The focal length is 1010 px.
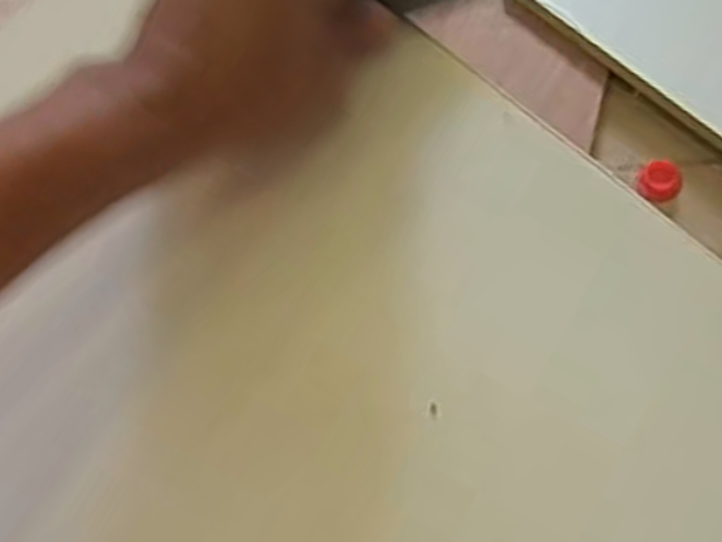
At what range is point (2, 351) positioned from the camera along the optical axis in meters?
0.451

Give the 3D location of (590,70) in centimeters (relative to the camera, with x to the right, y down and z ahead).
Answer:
(23.8, -20.8, 103.7)

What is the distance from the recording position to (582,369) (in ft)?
1.229

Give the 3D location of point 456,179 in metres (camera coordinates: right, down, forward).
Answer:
(0.040, -0.038, 0.415)

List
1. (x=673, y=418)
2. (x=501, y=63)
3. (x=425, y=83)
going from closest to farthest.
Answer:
1. (x=673, y=418)
2. (x=425, y=83)
3. (x=501, y=63)

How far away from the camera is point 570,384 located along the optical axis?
375mm

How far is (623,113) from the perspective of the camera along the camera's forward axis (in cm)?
101.1

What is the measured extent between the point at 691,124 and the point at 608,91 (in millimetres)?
89

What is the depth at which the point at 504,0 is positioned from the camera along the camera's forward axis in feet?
3.507

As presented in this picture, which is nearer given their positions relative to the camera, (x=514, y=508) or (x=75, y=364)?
(x=514, y=508)

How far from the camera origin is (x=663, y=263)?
14.76 inches

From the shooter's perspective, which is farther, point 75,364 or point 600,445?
point 75,364

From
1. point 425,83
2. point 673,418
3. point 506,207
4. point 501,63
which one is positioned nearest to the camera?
point 673,418

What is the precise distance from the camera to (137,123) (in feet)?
1.197

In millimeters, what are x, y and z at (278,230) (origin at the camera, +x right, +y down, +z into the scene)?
(-36, -18, 438)

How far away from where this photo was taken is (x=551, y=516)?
1.189 feet

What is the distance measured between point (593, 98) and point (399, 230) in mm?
657

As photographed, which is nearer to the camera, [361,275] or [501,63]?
[361,275]

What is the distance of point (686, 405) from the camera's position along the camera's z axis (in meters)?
0.357

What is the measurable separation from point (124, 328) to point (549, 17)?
0.753 meters

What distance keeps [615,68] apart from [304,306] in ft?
2.351

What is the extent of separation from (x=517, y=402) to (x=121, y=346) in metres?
0.172

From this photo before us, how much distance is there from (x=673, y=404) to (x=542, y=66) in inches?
28.43
